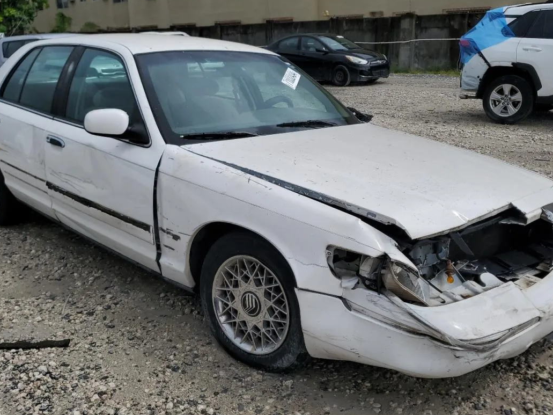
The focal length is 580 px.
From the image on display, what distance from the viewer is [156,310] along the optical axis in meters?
3.74

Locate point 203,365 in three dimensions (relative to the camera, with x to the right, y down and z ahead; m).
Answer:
(-0.39, 0.84, 3.12)

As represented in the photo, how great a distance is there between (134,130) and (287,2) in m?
24.4

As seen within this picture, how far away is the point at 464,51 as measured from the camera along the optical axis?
31.5 feet

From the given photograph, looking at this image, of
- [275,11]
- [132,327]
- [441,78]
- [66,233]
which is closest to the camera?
[132,327]

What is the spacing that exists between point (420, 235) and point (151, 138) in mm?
1658

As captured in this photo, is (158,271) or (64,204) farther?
(64,204)

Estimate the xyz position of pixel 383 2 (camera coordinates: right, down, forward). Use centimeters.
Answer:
(440, -839, 2372)

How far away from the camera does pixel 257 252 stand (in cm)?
279

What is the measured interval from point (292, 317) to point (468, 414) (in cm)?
92

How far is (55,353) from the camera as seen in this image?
325cm

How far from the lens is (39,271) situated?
4.32 metres

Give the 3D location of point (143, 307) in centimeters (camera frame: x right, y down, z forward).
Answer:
(-86, 65, 377)

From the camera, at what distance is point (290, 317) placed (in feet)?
9.07

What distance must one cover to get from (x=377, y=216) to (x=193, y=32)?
90.8ft

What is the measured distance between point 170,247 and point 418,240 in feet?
4.67

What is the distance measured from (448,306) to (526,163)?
523 cm

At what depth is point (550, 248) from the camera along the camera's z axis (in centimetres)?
295

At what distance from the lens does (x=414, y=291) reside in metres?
2.44

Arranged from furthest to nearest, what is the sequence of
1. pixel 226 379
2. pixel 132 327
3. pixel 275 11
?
1. pixel 275 11
2. pixel 132 327
3. pixel 226 379

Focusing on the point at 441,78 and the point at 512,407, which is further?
the point at 441,78

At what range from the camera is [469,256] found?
278 cm

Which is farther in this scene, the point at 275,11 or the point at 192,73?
the point at 275,11
